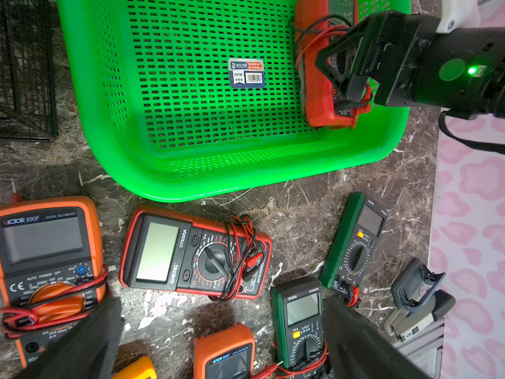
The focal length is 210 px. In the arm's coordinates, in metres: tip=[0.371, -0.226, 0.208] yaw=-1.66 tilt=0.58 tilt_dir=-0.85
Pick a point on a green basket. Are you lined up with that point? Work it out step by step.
Green basket: pixel (185, 137)
Where the gripper would land: (164, 228)
Gap right in the picture ≈ 0.029 m
Gap up in the picture ≈ 0.099 m
Picture right, in the arm's axes = (cos(yaw), sin(yaw)) = (cos(-1.66), sin(-1.66)) = (-0.089, -0.996)
Picture up, in the arm's axes = (-sin(yaw), cos(yaw)) = (0.996, -0.089)
Move = gap right * picture right + gap up * picture up = 0.029 * (-0.089, -0.996) + 0.099 * (0.996, -0.089) = (0.096, -0.038) m
Goal = tip + move = (0.371, -0.226) + (0.096, -0.038) = (0.467, -0.264) m
Distance to move = sqrt(0.096^2 + (-0.038)^2) = 0.103 m
Lined up (within 0.02 m)? 0.103 >= 0.02, so no
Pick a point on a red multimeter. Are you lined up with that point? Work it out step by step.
Red multimeter: pixel (181, 255)
Where the gripper would land: (164, 228)
Gap right in the picture ≈ 0.018 m
Gap up in the picture ≈ -0.031 m
Picture right, in the arm's axes = (cos(yaw), sin(yaw)) = (cos(-1.66), sin(-1.66)) = (-0.089, -0.996)
Picture up, in the arm's axes = (-sin(yaw), cos(yaw)) = (0.996, -0.089)
Move = gap right * picture right + gap up * picture up = 0.018 * (-0.089, -0.996) + (-0.031) * (0.996, -0.089) = (-0.032, -0.015) m
Goal = tip + move = (0.371, -0.226) + (-0.032, -0.015) = (0.339, -0.241) m
Distance to move = sqrt((-0.032)^2 + (-0.015)^2) = 0.035 m
Lined up (within 0.02 m)? 0.035 >= 0.02, so no
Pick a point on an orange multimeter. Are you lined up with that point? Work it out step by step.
Orange multimeter: pixel (223, 360)
Where the gripper would land: (164, 228)
Gap right in the picture ≈ 0.067 m
Gap up in the picture ≈ -0.161 m
Picture right, in the arm's axes = (cos(yaw), sin(yaw)) = (cos(-1.66), sin(-1.66)) = (-0.089, -0.996)
Picture up, in the arm's axes = (-sin(yaw), cos(yaw)) = (0.996, -0.089)
Move = gap right * picture right + gap up * picture up = 0.067 * (-0.089, -0.996) + (-0.161) * (0.996, -0.089) = (-0.166, -0.052) m
Goal = tip + move = (0.371, -0.226) + (-0.166, -0.052) = (0.205, -0.278) m
Distance to move = sqrt((-0.166)^2 + (-0.052)^2) = 0.174 m
Lined up (within 0.02 m)? 0.174 >= 0.02, so no
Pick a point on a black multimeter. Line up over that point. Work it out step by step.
Black multimeter: pixel (365, 215)
Where the gripper would land: (164, 228)
Gap right in the picture ≈ 0.343 m
Gap up in the picture ≈ -0.012 m (measured parallel to the ground, though from here the point appears above the landing spot)
Picture right, in the arm's axes = (cos(yaw), sin(yaw)) = (cos(-1.66), sin(-1.66)) = (-0.089, -0.996)
Picture up, in the arm's axes = (-sin(yaw), cos(yaw)) = (0.996, -0.089)
Move = gap right * picture right + gap up * picture up = 0.343 * (-0.089, -0.996) + (-0.012) * (0.996, -0.089) = (-0.042, -0.341) m
Goal = tip + move = (0.371, -0.226) + (-0.042, -0.341) = (0.329, -0.567) m
Distance to move = sqrt((-0.042)^2 + (-0.341)^2) = 0.344 m
Already lined up (within 0.02 m)? 0.344 >= 0.02, so no
